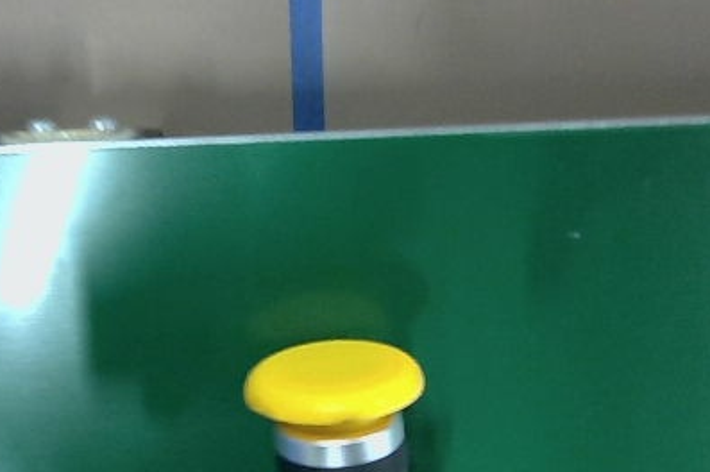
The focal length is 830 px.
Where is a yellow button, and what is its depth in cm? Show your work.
Location: (340, 385)
Edges: (245, 387), (422, 387)
Span in pixels = 422 - 245 = 177 px
True span ~ 4.0 cm
Distance = focal length * true span / span in pixels = 830 * 4.0 / 177 = 18.8 cm
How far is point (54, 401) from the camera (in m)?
0.203
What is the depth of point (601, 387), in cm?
20.2
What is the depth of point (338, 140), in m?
0.194
